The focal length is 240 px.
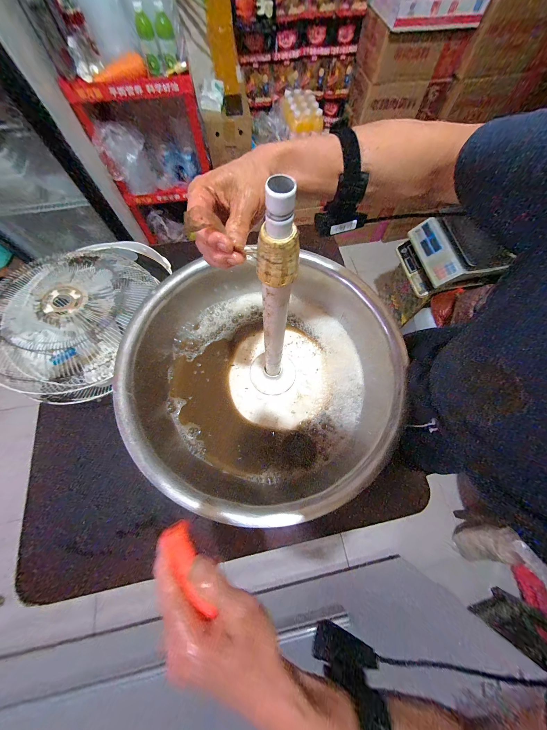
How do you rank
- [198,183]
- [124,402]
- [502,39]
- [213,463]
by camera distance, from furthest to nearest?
[502,39], [213,463], [124,402], [198,183]

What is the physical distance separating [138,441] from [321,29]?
1.684m

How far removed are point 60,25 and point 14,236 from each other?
770mm

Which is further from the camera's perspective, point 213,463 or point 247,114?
point 247,114

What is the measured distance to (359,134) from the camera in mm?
268

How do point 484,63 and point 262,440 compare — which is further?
point 484,63

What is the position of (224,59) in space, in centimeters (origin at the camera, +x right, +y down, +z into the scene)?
(-21.2, -131.1, 101.1)

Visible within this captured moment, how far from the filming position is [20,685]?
0.750 metres

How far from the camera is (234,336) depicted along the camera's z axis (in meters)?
0.678

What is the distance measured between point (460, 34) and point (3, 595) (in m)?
2.888

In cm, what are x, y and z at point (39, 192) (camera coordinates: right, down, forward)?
(-97.9, -72.0, 98.6)

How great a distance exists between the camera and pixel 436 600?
0.987 meters

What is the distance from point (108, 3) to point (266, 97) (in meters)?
0.637

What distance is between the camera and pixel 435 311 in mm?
1102

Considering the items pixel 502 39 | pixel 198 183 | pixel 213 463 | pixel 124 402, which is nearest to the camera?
pixel 198 183

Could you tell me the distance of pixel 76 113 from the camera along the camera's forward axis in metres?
0.866

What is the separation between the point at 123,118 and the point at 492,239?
4.555 feet

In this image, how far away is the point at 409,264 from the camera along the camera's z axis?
3.766 ft

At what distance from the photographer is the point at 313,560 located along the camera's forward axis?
1.132 metres

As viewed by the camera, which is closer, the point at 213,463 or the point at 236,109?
the point at 213,463

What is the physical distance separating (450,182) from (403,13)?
119.3 cm

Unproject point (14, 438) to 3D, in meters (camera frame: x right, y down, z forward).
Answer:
(-1.357, 0.386, 1.233)

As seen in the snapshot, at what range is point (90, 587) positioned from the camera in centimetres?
48.9
